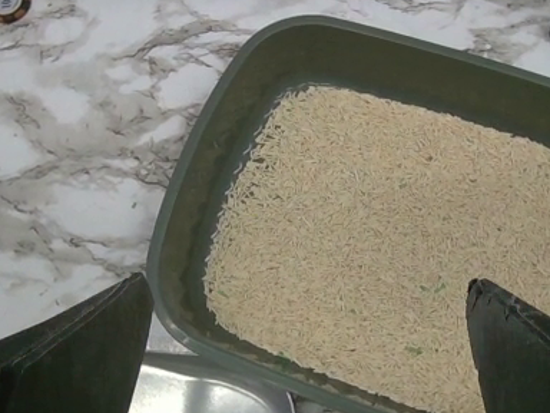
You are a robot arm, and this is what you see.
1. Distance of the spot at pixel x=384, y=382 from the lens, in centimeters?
Around 38.0cm.
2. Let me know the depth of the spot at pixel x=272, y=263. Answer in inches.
Around 16.3in.
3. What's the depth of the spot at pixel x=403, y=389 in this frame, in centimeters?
Around 37.7cm.
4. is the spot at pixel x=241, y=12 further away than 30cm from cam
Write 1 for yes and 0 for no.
1
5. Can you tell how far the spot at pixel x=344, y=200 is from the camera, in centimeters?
Around 42.4cm.
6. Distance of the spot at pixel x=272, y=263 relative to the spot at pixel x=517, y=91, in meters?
Around 0.218m.
